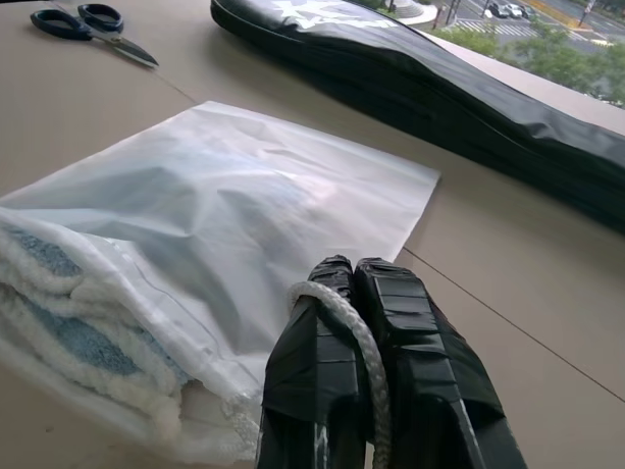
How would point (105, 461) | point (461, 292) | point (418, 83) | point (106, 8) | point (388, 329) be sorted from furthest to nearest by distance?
point (106, 8) → point (418, 83) → point (461, 292) → point (105, 461) → point (388, 329)

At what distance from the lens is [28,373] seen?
0.161 m

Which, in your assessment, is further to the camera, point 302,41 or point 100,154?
point 302,41

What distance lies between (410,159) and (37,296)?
262mm

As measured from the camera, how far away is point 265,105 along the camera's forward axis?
1.149ft

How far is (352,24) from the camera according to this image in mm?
401

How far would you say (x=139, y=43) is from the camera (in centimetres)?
41.1

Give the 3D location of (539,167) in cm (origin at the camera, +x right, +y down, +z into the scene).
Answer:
(16.5, -4.8, 29.1)

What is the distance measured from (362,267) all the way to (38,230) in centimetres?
14.6

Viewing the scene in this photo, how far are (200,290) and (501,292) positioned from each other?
168 millimetres

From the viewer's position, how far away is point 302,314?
69 mm

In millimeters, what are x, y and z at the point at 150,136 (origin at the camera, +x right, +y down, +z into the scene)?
(-115, -70, 286)

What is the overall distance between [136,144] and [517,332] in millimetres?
263

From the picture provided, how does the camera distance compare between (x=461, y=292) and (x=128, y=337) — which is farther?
(x=461, y=292)

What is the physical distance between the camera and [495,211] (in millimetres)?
286

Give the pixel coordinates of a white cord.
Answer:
(348,320)

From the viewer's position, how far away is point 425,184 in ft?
0.978

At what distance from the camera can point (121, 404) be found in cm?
15.6
